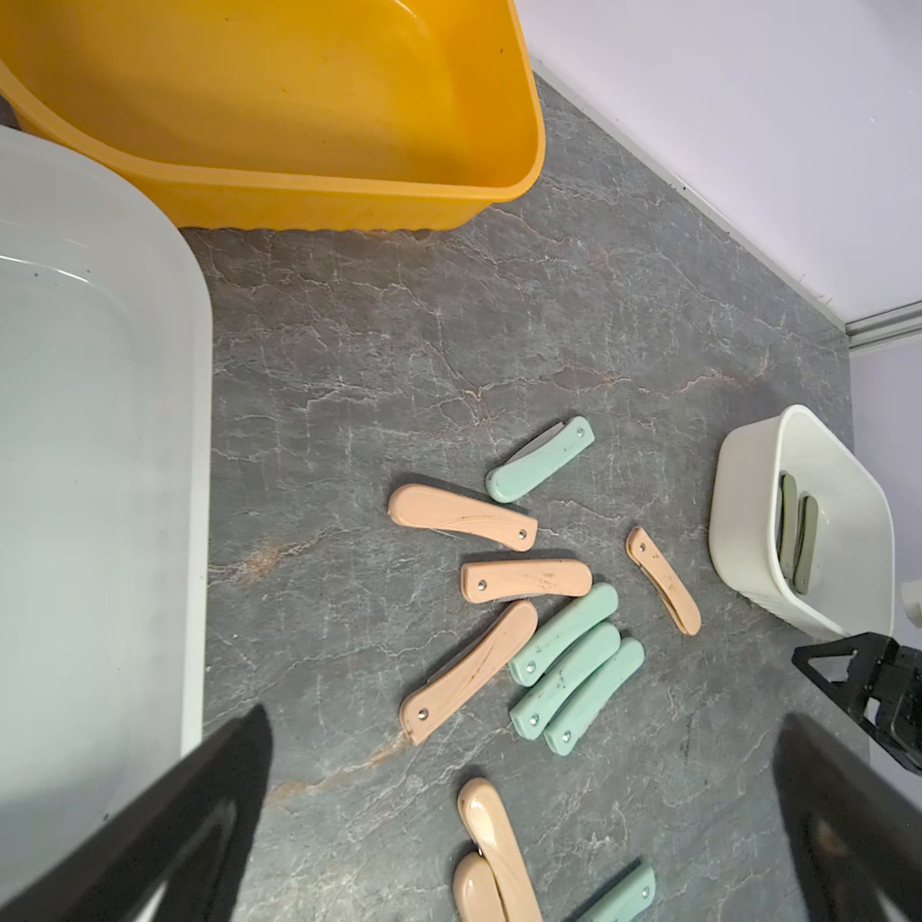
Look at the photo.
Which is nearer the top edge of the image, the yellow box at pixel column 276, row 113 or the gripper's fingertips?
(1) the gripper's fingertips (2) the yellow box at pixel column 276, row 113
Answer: (2) the yellow box at pixel column 276, row 113
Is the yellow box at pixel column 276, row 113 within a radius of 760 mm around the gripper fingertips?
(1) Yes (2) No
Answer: (1) Yes
